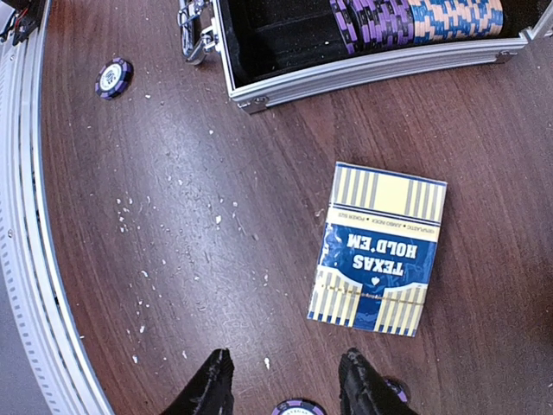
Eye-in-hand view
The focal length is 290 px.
- Looking at this photo, is the point at 432,280 or the point at 44,221 farther from where the picture was taken? Tell me briefly.
- Looks like the point at 44,221.
- Looking at this photo, is the point at 360,123 or the point at 390,252 farther from where the picture was taken? Tell me briefly.
- Looks like the point at 360,123.
- Looking at this photo, is the point at 357,62 or the point at 290,358 farther from where the picture was taken? Tell me briefly.
- Looks like the point at 290,358.
- What is the distance between the camera and the point at 495,47? Answer in a sentence.
- The camera is 13.5 centimeters from the point at 495,47.
- If you measured straight from the point at 44,221 to the point at 390,252 with a ruler, what would you get? Tell me briefly.
- Close to 31.3 centimeters.
- Distance, the point at 432,280 to the point at 495,47? Tell me briefly.
- Somewhere around 15.8 centimeters.
- distance from the point at 290,358 to the point at 360,123? Tell me briefly.
- Approximately 16.1 centimeters.
